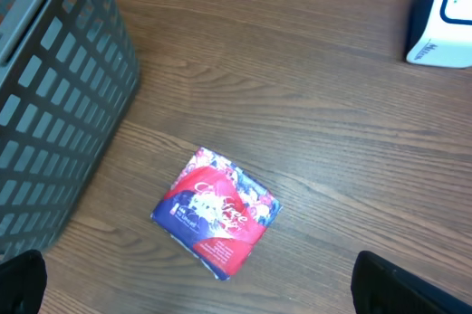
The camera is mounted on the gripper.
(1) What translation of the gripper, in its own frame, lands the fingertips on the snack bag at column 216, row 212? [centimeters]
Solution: You'd move 2.8 centimeters right, 14.5 centimeters down and 23.5 centimeters forward.
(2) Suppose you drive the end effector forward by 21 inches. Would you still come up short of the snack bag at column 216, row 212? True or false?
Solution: False
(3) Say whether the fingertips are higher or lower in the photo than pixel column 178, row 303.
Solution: The fingertips are higher in the photo.
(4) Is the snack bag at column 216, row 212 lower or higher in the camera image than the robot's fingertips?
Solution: The snack bag at column 216, row 212 is higher in the camera image.
